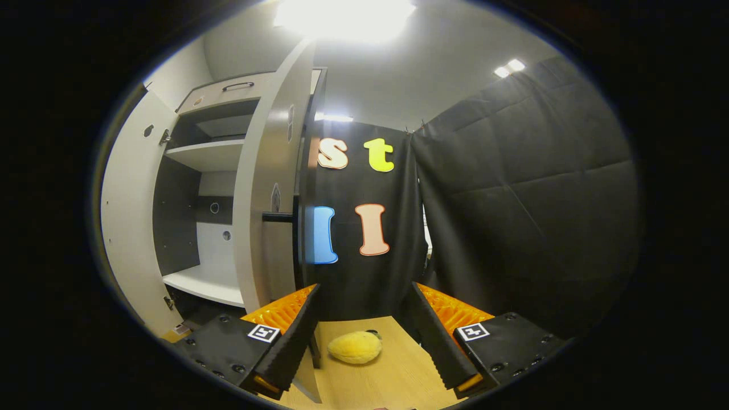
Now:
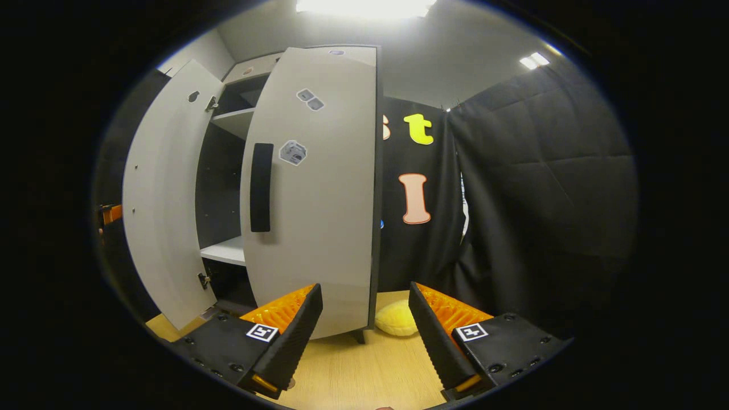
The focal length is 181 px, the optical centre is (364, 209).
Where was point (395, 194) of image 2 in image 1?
[350, 226]
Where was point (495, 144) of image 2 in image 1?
[458, 170]
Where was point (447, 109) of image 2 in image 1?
[412, 132]
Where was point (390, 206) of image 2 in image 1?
[344, 239]
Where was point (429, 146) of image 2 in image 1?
[389, 173]
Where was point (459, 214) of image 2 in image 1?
[421, 244]
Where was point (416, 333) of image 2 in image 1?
[376, 365]
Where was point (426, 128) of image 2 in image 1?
[387, 154]
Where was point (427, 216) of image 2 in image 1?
[386, 247]
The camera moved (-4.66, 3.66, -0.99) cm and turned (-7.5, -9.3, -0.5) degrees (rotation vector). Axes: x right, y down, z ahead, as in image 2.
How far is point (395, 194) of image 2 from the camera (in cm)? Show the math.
In image 1: (350, 226)
Lens distortion: small
Corrected for the turn = (350, 226) rotated by (7.5, 9.3, 0.5) degrees = (379, 202)
Shift in x = 379 - 395 = -16 px
Pixels from centre = 379 - 364 = 15 px
Depth = (focal length * move right - pixels from centre * move ahead) / shift = (181 * (-4.66) - 15 * (-0.99)) / (-16) = (-843.46 - (-14.85)) / (-16) = -828.61 / (-16) = 51.8 cm
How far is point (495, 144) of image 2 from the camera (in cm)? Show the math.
In image 1: (458, 170)
Lens distortion: too large to triangulate
Depth ~ 40.2 cm
